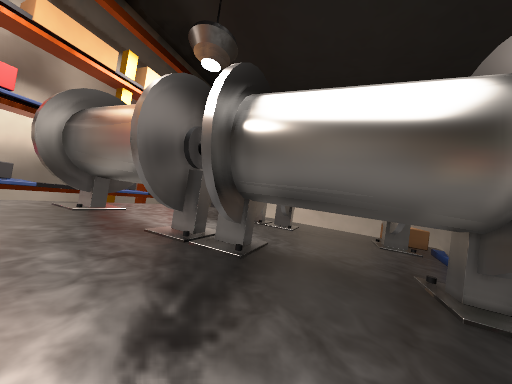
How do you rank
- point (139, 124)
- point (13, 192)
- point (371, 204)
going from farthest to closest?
point (13, 192)
point (139, 124)
point (371, 204)

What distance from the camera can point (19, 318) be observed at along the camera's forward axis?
0.237 meters

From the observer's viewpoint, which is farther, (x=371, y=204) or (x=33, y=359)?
(x=371, y=204)

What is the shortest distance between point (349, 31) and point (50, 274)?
3776 millimetres

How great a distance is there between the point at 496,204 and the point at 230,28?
3705 mm

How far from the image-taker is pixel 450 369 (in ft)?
0.836

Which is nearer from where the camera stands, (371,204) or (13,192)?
(371,204)

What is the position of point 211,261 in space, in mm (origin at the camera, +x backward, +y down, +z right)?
(-521, 189, -121)

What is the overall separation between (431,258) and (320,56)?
3.443 metres

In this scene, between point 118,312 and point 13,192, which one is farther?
point 13,192

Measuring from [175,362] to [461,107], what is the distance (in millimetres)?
615

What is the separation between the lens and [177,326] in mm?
262

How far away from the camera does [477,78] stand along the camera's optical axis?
15.94 inches

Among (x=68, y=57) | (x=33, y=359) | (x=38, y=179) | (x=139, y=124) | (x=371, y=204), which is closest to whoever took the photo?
(x=33, y=359)

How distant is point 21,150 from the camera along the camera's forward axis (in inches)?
79.51

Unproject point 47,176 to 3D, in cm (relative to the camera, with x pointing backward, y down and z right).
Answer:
(-222.4, -18.0, -241.7)

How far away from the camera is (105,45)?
1.958 metres

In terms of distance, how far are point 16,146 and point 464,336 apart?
3367 millimetres

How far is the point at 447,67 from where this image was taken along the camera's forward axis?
3083mm

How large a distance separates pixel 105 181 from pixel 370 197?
128.5 cm

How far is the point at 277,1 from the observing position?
2440mm

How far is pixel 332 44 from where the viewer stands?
9.718 ft

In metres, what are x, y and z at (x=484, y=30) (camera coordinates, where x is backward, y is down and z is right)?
(-2.430, -2.046, 2.895)
